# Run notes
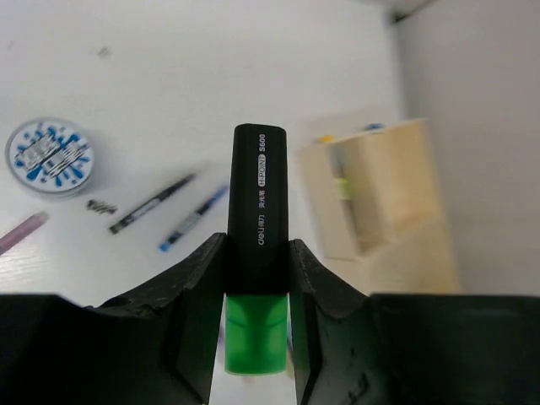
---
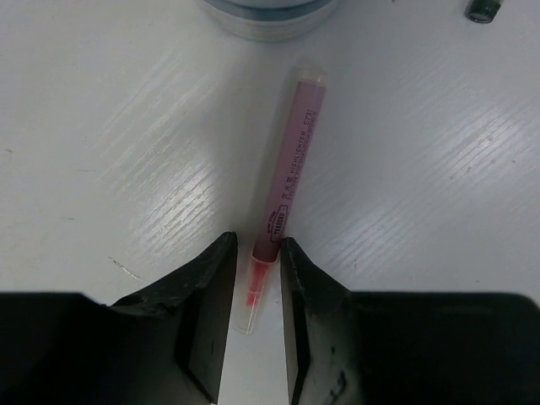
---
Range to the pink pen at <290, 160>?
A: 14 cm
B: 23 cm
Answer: A
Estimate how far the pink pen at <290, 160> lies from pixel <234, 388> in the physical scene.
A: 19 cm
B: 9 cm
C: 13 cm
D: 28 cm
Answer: C
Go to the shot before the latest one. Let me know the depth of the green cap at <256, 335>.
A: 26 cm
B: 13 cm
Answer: B
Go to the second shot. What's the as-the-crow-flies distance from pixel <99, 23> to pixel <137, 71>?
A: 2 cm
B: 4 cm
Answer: A
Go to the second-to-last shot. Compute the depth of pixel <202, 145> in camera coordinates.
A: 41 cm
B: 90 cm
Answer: A
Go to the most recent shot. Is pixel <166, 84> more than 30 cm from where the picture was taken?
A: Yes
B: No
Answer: B
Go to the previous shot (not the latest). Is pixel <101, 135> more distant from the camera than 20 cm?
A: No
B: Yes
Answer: B
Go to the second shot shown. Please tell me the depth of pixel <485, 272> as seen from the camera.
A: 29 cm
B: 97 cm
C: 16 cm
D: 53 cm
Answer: C
